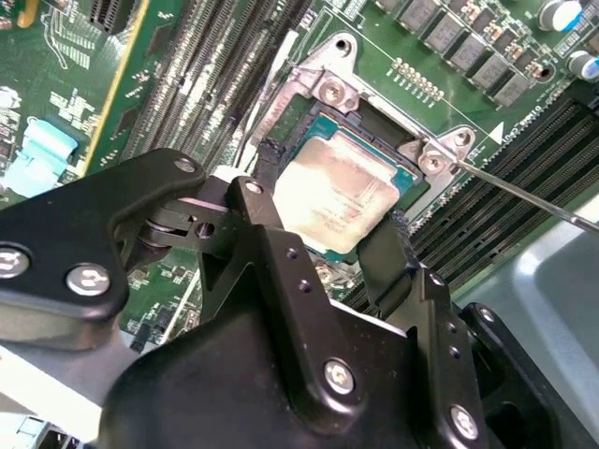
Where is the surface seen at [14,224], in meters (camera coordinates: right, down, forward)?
(-0.048, 0.000, 0.063)

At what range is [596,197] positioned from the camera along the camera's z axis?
151 millimetres

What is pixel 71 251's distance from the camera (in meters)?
0.064

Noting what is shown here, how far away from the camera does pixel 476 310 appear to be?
0.377 feet

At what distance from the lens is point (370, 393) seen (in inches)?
2.80

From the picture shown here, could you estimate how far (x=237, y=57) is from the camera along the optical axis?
124mm

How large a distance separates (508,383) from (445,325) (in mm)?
24

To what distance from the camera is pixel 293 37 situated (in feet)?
0.396

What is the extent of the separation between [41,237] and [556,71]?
15.4 centimetres

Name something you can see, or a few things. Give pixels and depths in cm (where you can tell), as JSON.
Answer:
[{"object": "thin wire locking lever", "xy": [522, 194]}, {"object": "cpu", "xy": [332, 192], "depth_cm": 14.3}]

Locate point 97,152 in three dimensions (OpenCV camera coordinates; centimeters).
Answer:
(-6.3, -2.2, 11.6)

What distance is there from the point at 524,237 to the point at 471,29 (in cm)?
9.2

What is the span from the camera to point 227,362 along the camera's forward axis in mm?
62

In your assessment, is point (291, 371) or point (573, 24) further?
point (573, 24)

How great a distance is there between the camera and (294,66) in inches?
4.94

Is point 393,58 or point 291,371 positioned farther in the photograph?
point 393,58

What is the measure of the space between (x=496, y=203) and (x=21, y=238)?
15.5 centimetres

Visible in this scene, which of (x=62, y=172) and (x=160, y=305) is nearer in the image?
(x=62, y=172)
